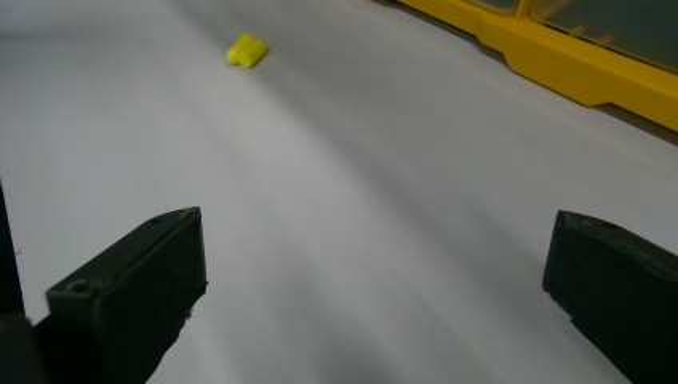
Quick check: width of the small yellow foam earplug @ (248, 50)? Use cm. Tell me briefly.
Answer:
That'd be about 2.5 centimetres.
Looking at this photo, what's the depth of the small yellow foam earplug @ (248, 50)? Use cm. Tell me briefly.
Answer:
The depth is 24.5 centimetres.
